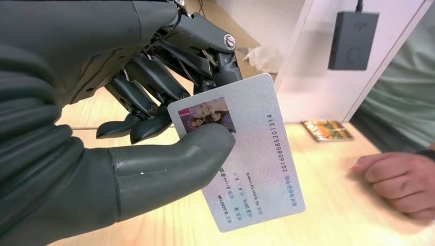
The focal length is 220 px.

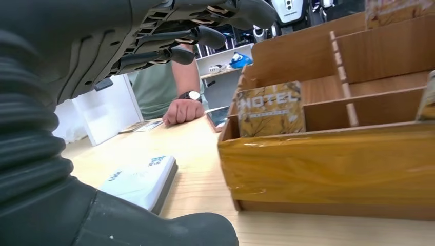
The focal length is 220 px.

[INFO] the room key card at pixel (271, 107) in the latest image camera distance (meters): 0.18
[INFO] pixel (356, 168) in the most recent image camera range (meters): 0.14
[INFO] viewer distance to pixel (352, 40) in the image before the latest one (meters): 0.24
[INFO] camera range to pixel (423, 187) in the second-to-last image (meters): 0.23
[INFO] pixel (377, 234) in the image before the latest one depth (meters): 0.23
